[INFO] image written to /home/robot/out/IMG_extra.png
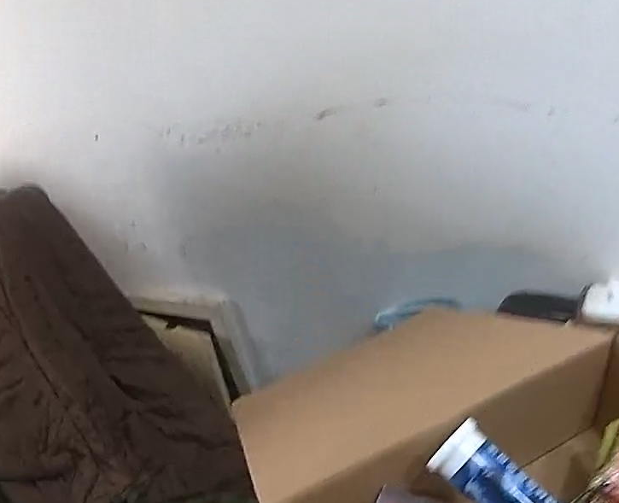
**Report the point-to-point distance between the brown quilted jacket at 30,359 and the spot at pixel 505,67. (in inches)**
23.9 inches

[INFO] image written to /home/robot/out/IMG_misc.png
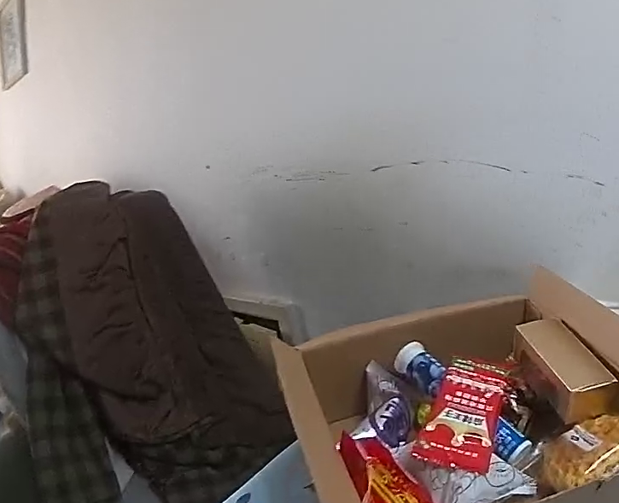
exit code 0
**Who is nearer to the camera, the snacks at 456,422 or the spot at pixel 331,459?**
the spot at pixel 331,459

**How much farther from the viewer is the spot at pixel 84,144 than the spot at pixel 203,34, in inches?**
17.9 inches

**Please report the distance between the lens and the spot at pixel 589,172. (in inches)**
23.6 inches

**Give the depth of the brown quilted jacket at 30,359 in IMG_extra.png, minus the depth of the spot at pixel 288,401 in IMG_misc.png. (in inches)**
9.2 inches

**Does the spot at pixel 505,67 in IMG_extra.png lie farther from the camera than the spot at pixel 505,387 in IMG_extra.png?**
yes

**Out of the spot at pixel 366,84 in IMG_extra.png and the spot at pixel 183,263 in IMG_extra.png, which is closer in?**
the spot at pixel 366,84 in IMG_extra.png

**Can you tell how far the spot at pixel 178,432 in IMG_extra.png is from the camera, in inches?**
28.5 inches

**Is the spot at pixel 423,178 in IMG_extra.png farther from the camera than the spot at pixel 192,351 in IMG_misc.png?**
no

